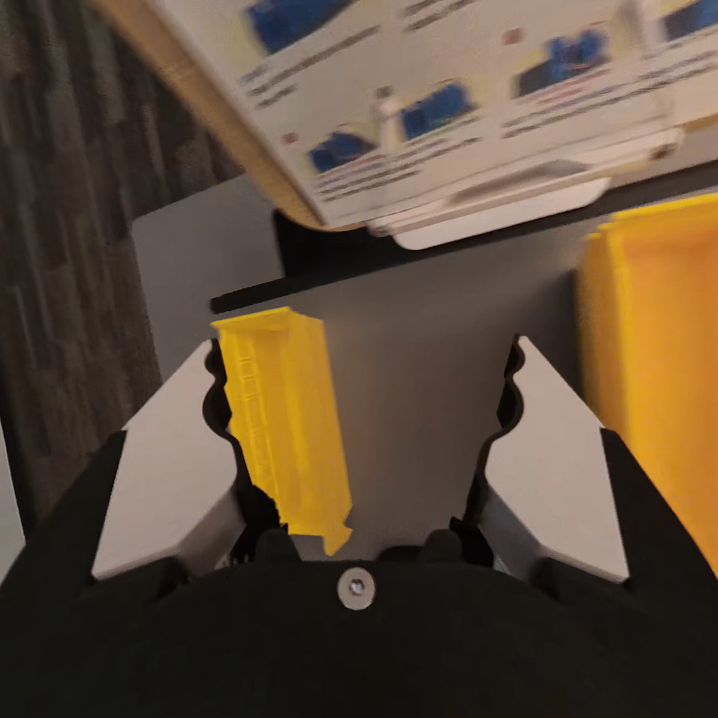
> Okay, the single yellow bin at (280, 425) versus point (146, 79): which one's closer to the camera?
single yellow bin at (280, 425)
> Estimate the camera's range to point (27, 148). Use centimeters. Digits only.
176.5
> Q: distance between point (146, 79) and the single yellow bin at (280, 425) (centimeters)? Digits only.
180.9
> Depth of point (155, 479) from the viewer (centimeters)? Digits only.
7.2
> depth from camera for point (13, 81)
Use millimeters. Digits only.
1758
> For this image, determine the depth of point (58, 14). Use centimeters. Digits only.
159.5
